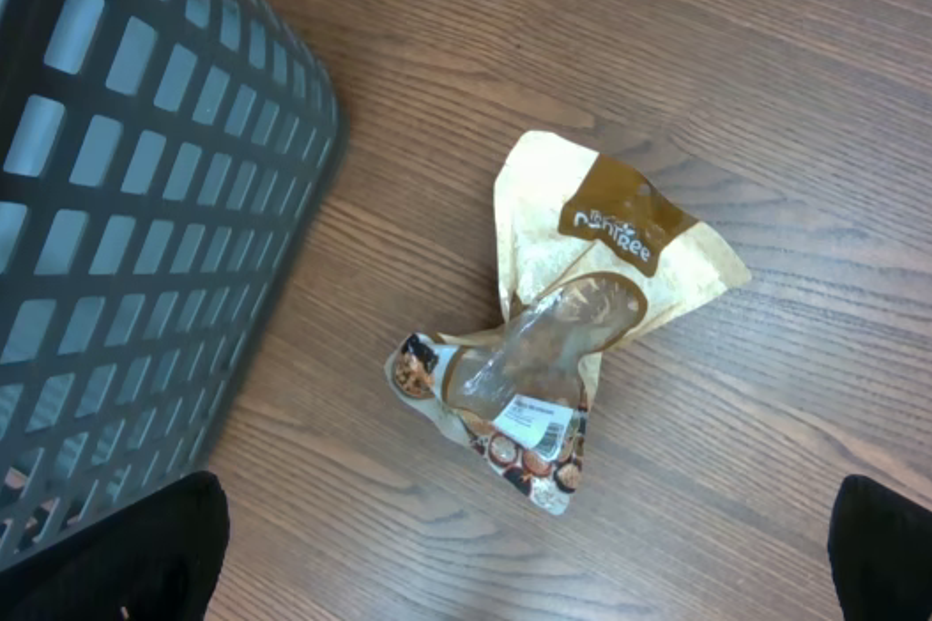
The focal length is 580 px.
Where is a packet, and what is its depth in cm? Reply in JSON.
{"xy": [612, 264], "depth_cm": 32.6}
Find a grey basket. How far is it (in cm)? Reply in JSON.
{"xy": [152, 126], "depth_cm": 23.6}
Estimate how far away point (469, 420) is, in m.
0.336
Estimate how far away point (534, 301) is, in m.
0.324
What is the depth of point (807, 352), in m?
0.366
